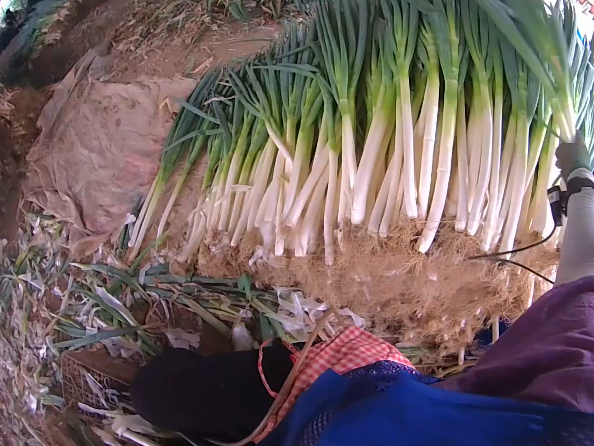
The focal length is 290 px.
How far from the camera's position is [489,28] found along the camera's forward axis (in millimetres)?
471

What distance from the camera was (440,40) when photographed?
0.478 meters

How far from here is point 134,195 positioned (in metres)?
1.023

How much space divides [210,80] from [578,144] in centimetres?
140.6

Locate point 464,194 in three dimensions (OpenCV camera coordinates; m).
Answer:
(0.314, -0.057, 0.475)

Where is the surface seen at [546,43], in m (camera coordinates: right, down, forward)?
(0.484, -0.389, 0.328)

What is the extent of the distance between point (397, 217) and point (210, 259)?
1.843 ft

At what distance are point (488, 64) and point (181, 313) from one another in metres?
1.138

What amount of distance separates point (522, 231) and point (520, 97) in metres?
0.308

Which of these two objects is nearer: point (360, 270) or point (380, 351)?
point (380, 351)

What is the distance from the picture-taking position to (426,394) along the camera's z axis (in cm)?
17.4

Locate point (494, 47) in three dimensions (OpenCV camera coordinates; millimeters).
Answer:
(442, -432, 465)

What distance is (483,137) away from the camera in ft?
1.590

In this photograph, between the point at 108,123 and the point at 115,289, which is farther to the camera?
the point at 108,123

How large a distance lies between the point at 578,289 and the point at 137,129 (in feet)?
5.053

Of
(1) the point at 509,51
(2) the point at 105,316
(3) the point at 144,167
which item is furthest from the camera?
(3) the point at 144,167

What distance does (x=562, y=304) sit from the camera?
179 mm

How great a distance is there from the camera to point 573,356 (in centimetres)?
11.8

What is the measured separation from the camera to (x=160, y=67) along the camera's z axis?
1.281 metres

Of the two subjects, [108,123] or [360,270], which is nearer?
[360,270]

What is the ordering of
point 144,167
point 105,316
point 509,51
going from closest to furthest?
point 509,51, point 105,316, point 144,167

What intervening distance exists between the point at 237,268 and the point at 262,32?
4.469 ft

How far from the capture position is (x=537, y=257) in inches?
16.96
